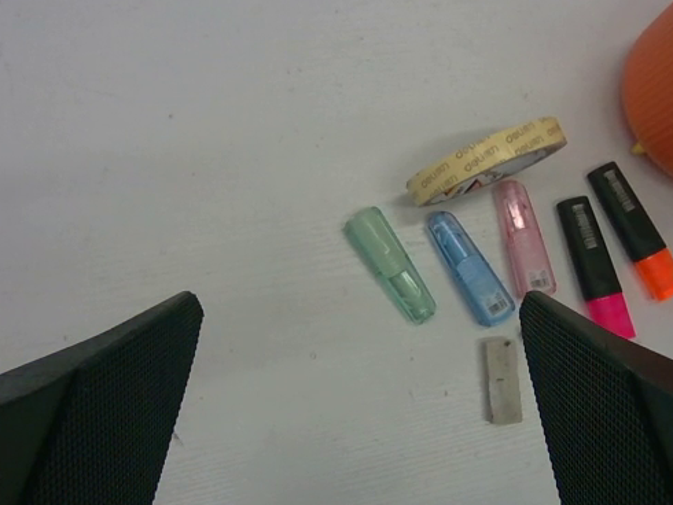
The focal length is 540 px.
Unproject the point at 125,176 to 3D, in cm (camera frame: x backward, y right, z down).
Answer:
(-36.8, -14.0, -5.1)

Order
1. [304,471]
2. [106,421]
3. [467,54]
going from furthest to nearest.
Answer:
[467,54] > [304,471] > [106,421]

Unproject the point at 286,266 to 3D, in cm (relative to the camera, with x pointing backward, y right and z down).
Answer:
(-36.2, -3.3, 0.9)

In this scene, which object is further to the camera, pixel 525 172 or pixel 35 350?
pixel 525 172

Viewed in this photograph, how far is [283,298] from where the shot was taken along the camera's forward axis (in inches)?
14.13

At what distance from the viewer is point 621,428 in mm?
86

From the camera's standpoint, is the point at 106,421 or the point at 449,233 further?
the point at 449,233

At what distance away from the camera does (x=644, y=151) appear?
368 millimetres

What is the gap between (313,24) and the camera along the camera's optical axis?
392mm

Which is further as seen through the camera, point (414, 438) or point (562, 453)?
point (414, 438)

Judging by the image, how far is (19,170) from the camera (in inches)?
14.38

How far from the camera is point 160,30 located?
0.386 meters

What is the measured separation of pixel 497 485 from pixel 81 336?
283 mm

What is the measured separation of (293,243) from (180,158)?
9.6 centimetres

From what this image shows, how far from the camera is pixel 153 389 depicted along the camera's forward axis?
0.405ft

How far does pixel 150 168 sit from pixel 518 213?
0.253 m

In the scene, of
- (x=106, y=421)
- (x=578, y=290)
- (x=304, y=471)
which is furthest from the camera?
(x=578, y=290)

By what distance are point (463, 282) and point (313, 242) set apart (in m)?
0.104

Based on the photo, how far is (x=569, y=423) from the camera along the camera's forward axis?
0.110 meters

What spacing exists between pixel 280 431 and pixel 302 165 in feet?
0.581

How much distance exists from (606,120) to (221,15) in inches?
11.72

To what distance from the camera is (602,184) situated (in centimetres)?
37.2

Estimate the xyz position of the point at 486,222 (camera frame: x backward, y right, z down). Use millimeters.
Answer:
(-374, 107, -21)
